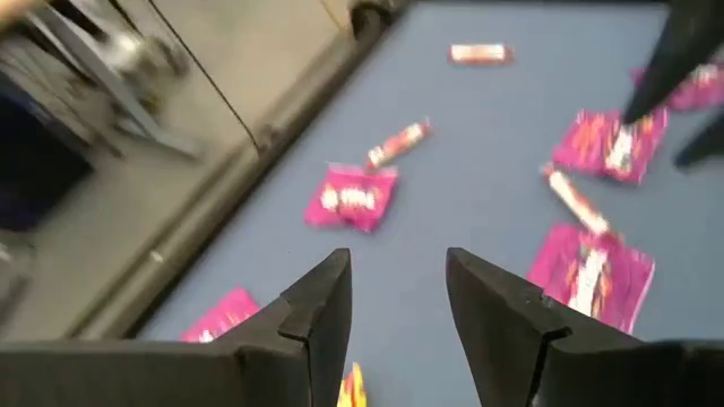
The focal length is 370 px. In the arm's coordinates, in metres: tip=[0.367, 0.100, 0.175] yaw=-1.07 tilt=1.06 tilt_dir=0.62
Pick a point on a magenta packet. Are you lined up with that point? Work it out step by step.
Magenta packet: pixel (592, 273)
Where the gripper would land, going straight down: (434, 405)
Offset right in the image ≈ 0.125 m
Offset up in the image ≈ 0.080 m
Image right, in the arm's axes = (cos(yaw), sin(yaw)) = (cos(-1.07), sin(-1.07)) = (0.480, -0.877)
Image up, in the arm's axes = (-sin(yaw), cos(yaw)) = (0.877, 0.480)
Move = offset right × image right + offset up × image up = 0.125 × (0.480, -0.877) + 0.080 × (0.877, 0.480) = (0.130, -0.071) m
Target = tip + move = (0.367, 0.100) + (0.130, -0.071) = (0.497, 0.029) m
Distance to move = √(0.130² + (-0.071)²) = 0.148 m
Lined up (within 0.02 m)? 0.148 ≥ 0.02, so no
